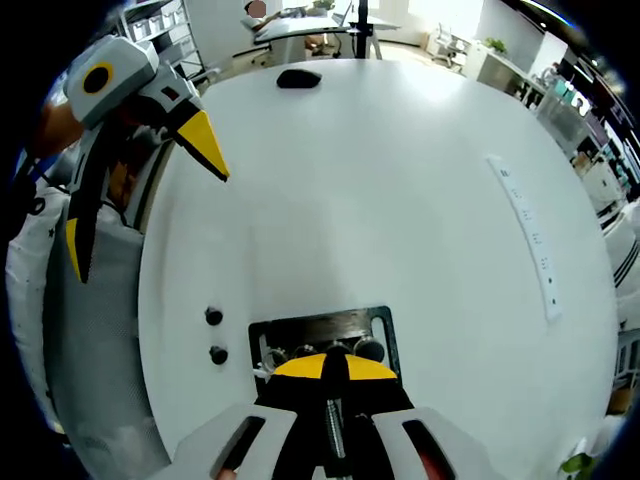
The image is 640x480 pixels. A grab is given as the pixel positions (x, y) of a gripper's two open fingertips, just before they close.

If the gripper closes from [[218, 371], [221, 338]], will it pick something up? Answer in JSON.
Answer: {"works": true}

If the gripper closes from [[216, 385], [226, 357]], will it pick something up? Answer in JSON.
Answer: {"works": false, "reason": "finger_hits_object"}

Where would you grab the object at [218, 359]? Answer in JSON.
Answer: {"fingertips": [[214, 335], [225, 374]]}

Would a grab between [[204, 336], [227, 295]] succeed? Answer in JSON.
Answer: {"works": true}

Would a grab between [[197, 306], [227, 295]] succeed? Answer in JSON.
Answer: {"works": false, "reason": "slips"}

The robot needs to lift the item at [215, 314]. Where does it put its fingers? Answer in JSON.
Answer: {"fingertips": [[213, 336], [216, 296]]}

